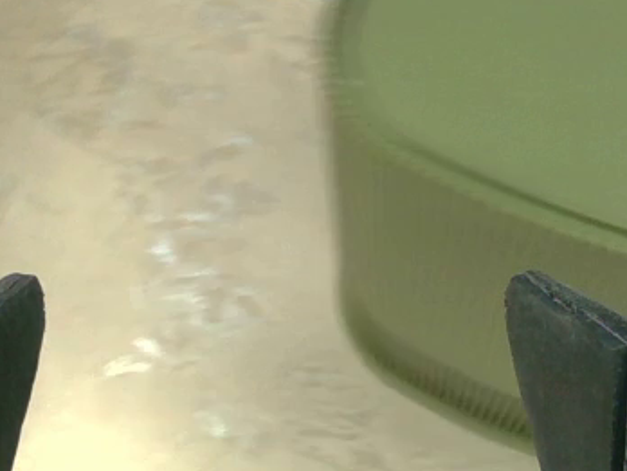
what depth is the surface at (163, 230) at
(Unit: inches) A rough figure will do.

23 in

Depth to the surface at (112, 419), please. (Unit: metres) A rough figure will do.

0.54 m

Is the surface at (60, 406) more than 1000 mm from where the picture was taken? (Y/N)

N

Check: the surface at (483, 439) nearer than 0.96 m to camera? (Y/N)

Y

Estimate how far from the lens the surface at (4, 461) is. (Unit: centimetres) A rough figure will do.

13 cm

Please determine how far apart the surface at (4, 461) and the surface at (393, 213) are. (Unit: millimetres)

182 mm

